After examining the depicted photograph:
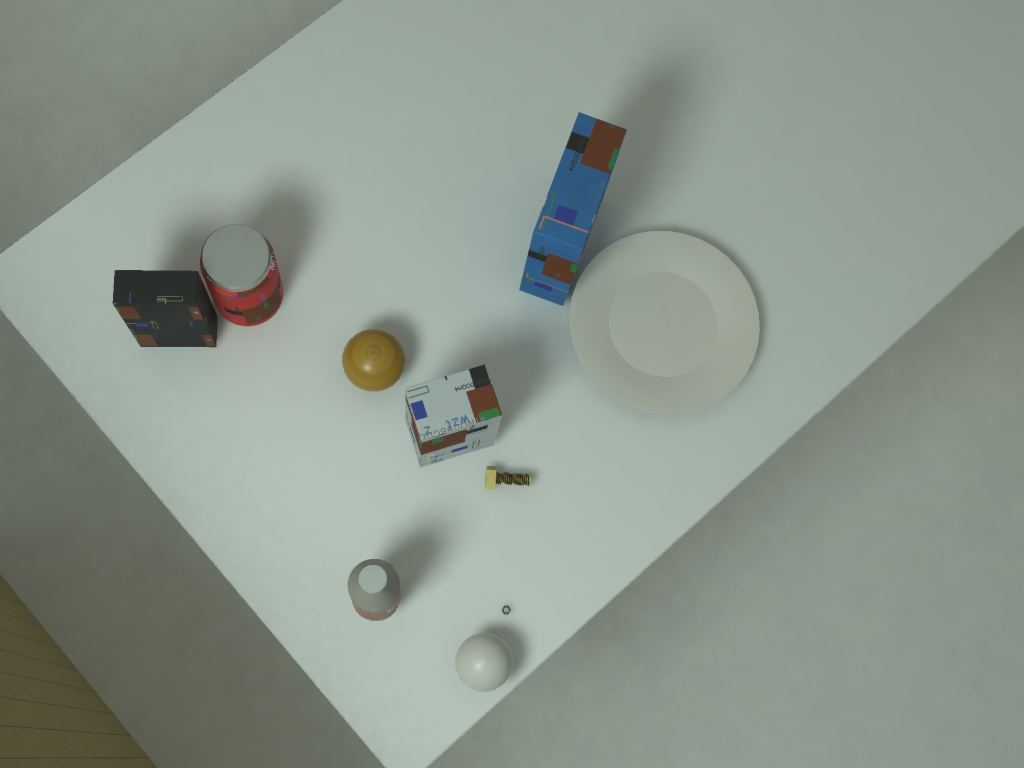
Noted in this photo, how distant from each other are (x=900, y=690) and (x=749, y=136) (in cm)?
121.7

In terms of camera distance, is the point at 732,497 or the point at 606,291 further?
the point at 732,497

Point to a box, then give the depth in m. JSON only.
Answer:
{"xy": [452, 415], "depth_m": 1.594}

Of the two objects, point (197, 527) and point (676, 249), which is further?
point (676, 249)

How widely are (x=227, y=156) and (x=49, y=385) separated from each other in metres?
1.003

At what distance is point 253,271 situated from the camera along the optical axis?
1.638m

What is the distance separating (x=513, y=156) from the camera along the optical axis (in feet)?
6.074

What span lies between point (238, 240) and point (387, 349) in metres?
0.215

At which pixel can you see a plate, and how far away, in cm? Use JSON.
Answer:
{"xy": [664, 322], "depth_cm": 180.5}

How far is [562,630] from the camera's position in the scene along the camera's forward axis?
1.703m

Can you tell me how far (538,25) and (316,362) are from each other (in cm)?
54.4

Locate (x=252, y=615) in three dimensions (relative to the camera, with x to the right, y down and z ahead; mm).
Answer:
(-465, 415, 2569)

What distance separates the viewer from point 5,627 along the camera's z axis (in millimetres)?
2206

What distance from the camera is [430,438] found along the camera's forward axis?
5.234ft

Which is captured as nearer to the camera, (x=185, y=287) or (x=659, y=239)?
(x=185, y=287)

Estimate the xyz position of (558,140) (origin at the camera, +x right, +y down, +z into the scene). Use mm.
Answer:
(60, -316, 1861)

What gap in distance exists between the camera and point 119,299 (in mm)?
1587

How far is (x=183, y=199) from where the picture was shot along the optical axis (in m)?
1.805

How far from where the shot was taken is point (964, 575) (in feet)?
8.795
